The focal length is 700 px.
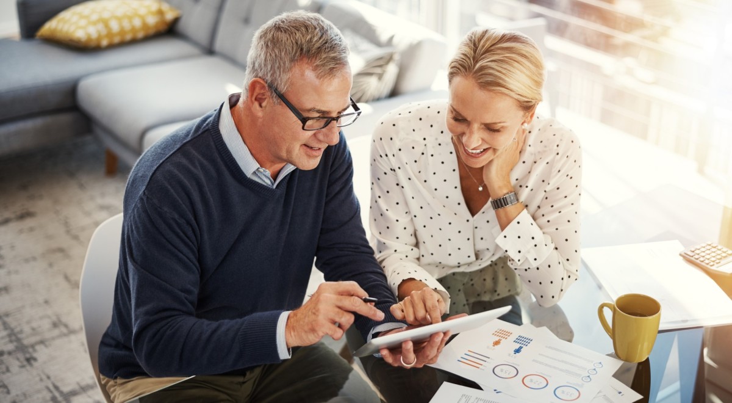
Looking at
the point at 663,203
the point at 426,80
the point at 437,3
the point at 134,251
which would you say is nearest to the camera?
the point at 134,251

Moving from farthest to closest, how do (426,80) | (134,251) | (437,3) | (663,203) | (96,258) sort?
(437,3), (426,80), (663,203), (96,258), (134,251)

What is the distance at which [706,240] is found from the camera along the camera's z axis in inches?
64.3

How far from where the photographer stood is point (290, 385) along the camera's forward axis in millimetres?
1364

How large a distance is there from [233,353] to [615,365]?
0.66m

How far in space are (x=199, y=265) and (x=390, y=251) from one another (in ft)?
1.37

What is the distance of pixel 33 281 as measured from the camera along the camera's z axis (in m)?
2.68

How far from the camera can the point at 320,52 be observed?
125 centimetres

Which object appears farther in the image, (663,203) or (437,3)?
(437,3)

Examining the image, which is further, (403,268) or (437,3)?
(437,3)

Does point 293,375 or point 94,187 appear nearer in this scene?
point 293,375

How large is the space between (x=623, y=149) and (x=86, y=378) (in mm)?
2455

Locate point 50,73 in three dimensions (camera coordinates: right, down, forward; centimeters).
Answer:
(-153, -62, 341)

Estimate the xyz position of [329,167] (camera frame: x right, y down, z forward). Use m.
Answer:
(-0.08, -0.07, 1.50)

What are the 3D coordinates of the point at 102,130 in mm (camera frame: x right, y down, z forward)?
(-1267, -339, 3391)

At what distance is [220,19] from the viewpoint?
12.2 ft

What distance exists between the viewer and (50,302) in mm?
2562

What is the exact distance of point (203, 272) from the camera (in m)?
1.38

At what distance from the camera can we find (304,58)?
1244mm

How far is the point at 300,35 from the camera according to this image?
125 cm

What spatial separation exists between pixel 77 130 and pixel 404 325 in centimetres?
270

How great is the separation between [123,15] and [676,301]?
128 inches

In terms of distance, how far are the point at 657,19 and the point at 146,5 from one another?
2607 mm
